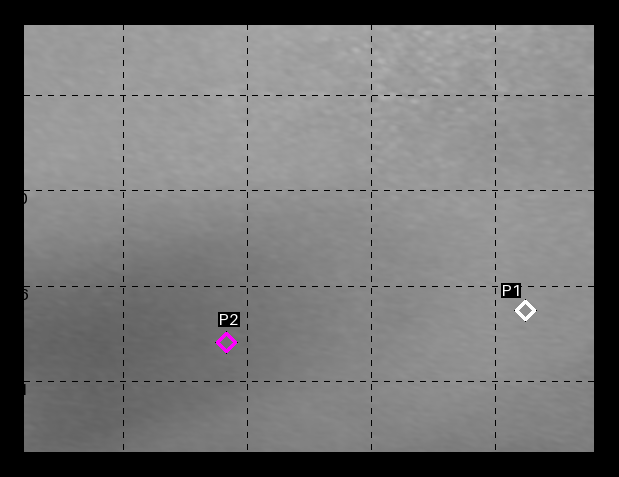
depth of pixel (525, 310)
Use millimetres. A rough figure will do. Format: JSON {"estimate_mm": 144}
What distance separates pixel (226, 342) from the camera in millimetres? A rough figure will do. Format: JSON {"estimate_mm": 139}
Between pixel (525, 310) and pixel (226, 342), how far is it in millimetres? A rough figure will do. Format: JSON {"estimate_mm": 55}
